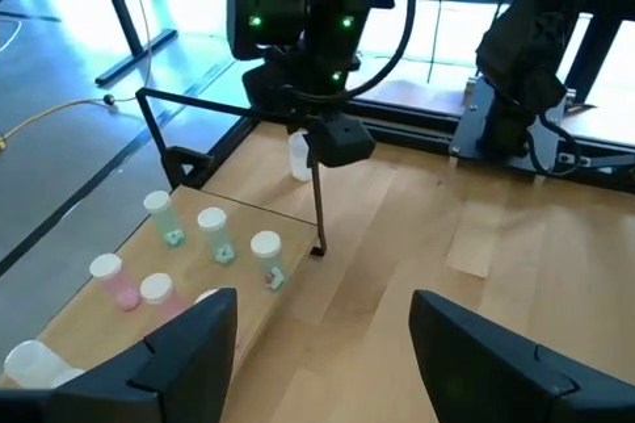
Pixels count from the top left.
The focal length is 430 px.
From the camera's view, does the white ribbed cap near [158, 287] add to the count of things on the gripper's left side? yes
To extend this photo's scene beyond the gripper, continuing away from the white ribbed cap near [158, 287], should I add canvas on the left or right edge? right
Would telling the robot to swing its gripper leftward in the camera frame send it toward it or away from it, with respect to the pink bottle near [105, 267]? toward it
